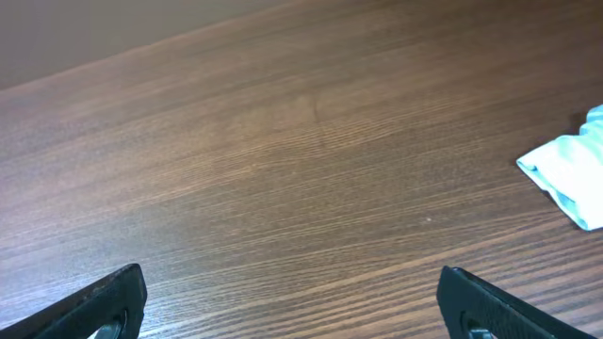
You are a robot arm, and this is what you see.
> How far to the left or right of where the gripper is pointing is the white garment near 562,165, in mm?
190 mm to the right.
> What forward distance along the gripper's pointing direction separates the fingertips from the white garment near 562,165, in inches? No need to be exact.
It's 5 in.
